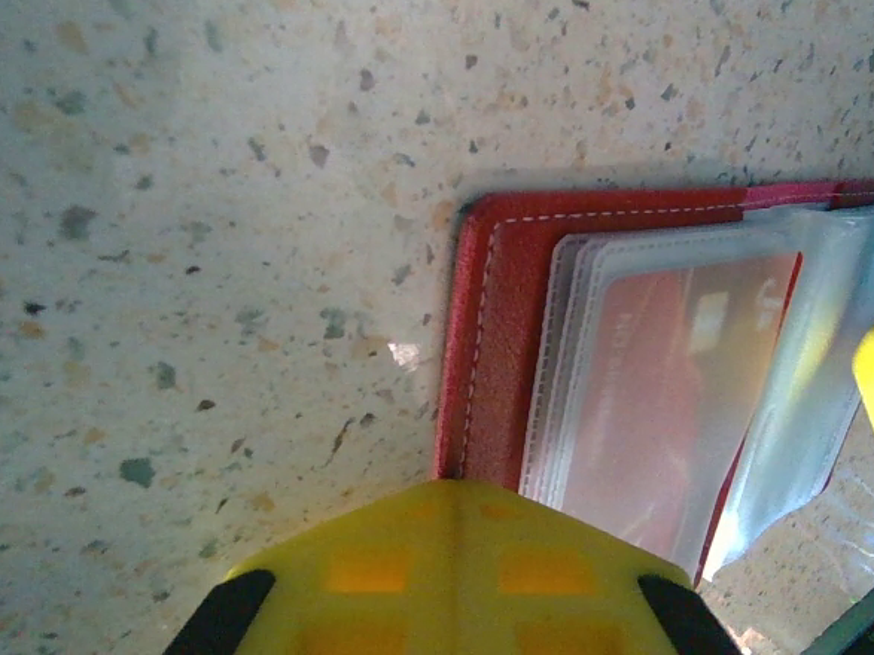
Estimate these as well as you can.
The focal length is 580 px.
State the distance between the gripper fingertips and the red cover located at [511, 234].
0.046 meters.

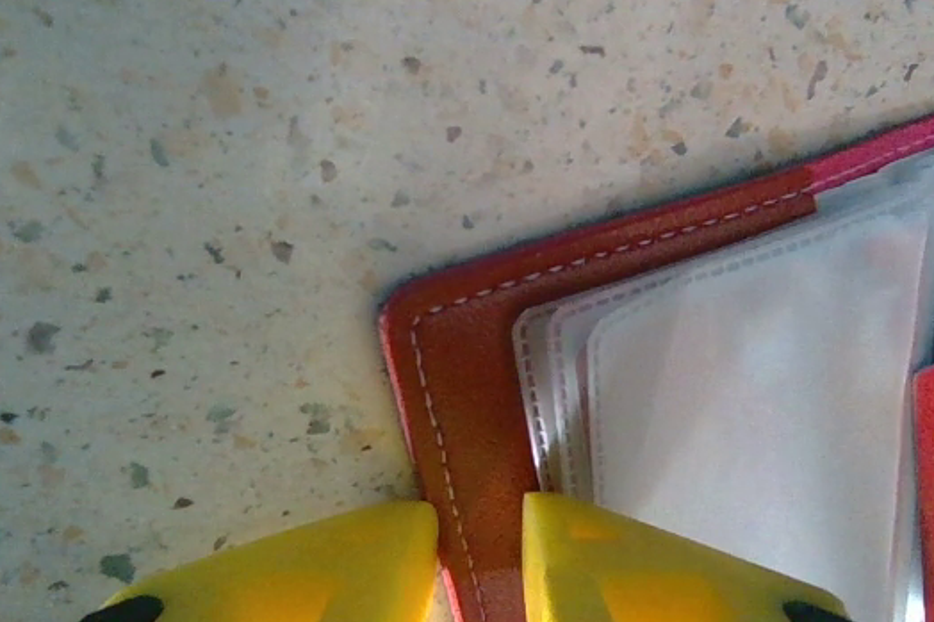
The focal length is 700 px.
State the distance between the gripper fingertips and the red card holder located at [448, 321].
0.032 meters.

